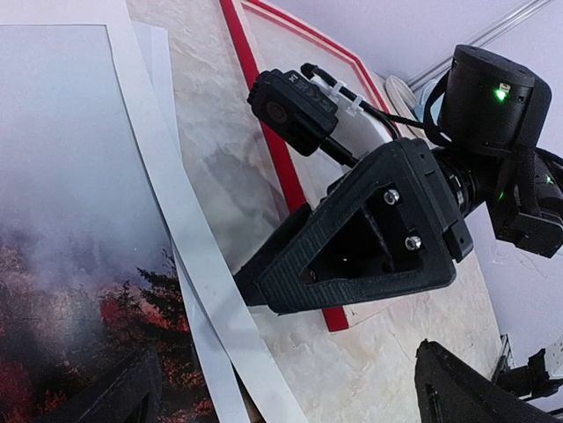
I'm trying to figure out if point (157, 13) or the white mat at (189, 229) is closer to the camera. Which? The white mat at (189, 229)
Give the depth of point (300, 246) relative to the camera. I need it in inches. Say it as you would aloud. Five inches
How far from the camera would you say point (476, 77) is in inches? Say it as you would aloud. Six inches
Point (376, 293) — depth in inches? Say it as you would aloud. Five inches
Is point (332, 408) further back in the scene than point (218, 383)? Yes
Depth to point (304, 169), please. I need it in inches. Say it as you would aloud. Eleven inches
